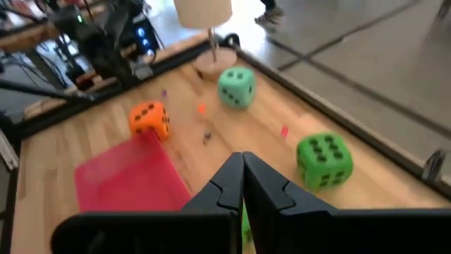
How far forward, along the gripper's axis, is the green die @ (323, 154) from the tips of the jaws? I need it in centimeters. Digits only.
Answer:
25.8
How far left or right of the fingertips is the green die @ (323, 154)? I need it in centimeters.
Answer:
right by 16.0
